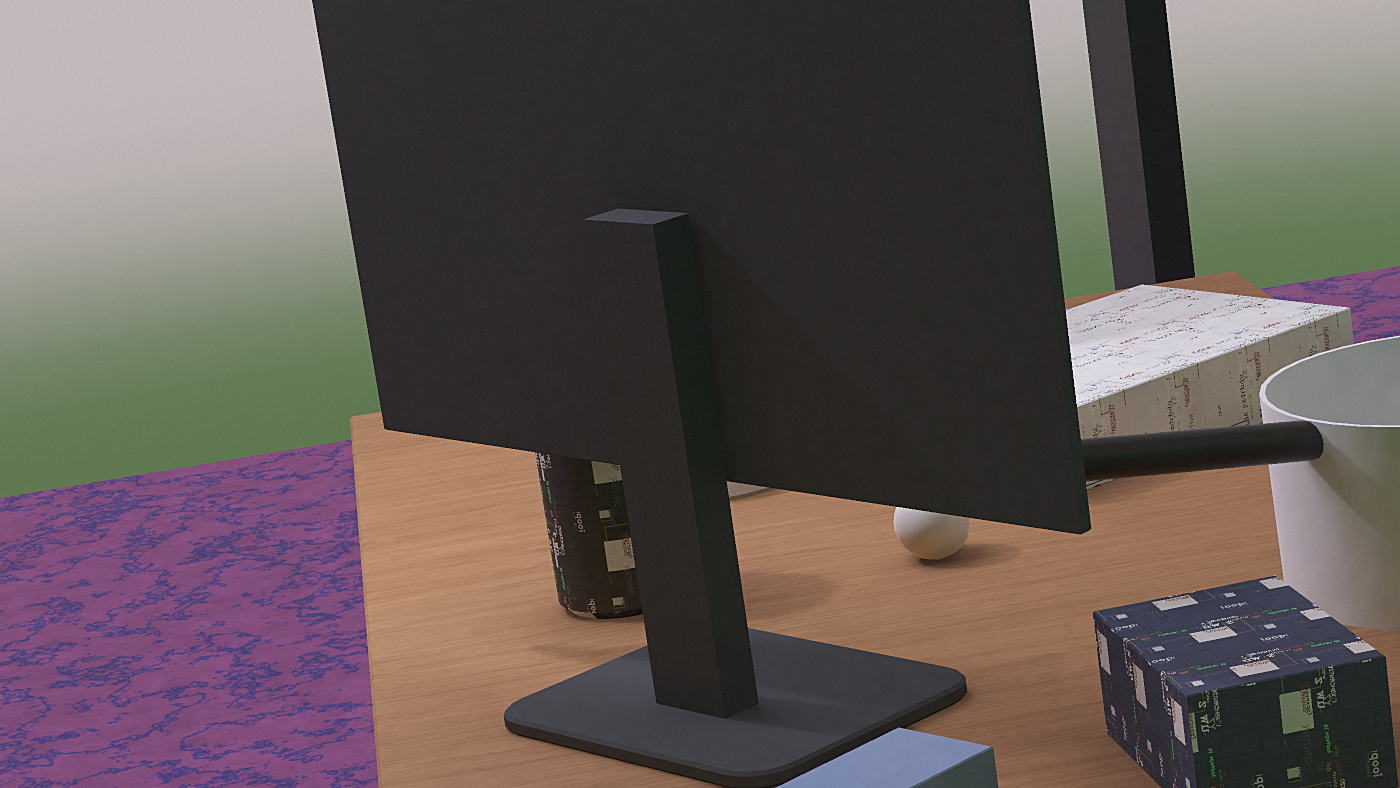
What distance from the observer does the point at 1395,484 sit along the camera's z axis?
178.1 cm

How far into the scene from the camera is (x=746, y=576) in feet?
6.792

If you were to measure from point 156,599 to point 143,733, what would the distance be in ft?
2.291

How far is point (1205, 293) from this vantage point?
93.67 inches

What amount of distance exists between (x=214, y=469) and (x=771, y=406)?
4.763 meters

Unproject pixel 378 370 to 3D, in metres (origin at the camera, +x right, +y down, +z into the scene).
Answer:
(-0.189, -0.014, 1.988)

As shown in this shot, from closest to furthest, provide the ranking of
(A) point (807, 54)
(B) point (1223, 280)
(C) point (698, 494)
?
(A) point (807, 54) → (C) point (698, 494) → (B) point (1223, 280)

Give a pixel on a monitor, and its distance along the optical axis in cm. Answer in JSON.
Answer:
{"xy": [718, 307], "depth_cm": 174.8}

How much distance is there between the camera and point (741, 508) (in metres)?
2.219

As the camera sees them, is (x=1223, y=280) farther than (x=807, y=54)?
Yes

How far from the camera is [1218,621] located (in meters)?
1.659

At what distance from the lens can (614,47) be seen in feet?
5.754

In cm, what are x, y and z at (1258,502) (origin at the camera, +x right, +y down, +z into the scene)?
(34.3, 6.7, 206.9)

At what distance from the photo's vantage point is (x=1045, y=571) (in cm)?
199.5

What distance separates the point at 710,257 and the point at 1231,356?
0.586 m

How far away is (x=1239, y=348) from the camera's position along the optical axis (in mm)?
2218

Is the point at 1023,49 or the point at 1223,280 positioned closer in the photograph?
the point at 1023,49

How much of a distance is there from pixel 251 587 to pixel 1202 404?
3560mm
